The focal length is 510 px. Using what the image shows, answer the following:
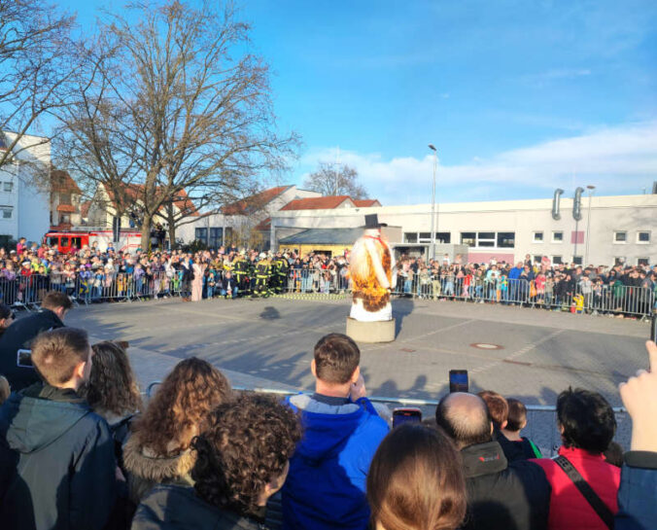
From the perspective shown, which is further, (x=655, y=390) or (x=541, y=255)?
(x=541, y=255)

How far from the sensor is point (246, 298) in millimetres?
20438

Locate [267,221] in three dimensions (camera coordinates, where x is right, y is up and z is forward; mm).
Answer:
(-6259, 4507, 52406)

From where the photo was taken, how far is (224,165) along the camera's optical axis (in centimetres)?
2591

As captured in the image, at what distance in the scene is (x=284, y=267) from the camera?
22.3 metres

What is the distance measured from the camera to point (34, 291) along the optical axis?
15.5m

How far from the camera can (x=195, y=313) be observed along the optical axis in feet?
51.7

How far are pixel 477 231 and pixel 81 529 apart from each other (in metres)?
33.2

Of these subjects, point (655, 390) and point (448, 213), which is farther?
point (448, 213)

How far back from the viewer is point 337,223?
132 feet

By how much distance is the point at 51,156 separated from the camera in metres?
22.8

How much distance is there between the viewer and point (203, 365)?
2.60 meters

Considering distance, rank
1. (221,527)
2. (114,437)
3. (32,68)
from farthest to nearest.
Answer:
(32,68)
(114,437)
(221,527)

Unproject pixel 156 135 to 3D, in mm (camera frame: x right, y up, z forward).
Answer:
(-8206, 6183, 24328)

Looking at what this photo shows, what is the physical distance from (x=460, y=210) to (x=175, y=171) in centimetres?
1867

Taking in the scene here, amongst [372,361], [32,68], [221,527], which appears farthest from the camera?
[32,68]

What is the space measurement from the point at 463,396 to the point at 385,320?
9.28 meters

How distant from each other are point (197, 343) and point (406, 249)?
59.1 ft

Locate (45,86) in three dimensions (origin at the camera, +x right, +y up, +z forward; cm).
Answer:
(-908, 573, 1630)

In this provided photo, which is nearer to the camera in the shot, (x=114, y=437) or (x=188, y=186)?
(x=114, y=437)

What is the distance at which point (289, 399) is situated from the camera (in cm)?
325

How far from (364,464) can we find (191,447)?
3.22 feet

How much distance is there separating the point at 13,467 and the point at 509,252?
3235 centimetres
